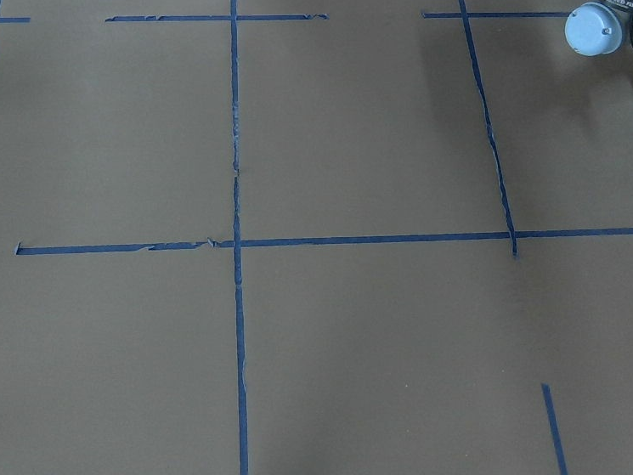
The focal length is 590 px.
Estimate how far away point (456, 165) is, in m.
0.901
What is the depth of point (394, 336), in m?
0.789
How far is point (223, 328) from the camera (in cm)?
78.5
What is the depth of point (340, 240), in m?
0.844
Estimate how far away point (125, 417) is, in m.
0.738
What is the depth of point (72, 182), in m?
0.865
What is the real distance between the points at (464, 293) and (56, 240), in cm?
57.5
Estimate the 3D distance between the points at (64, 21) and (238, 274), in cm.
52.1
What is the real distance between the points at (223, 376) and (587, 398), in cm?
47.8
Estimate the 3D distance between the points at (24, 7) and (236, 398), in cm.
71.7
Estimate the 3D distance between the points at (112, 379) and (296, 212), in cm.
33.3
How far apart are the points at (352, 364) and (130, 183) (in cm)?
40.5
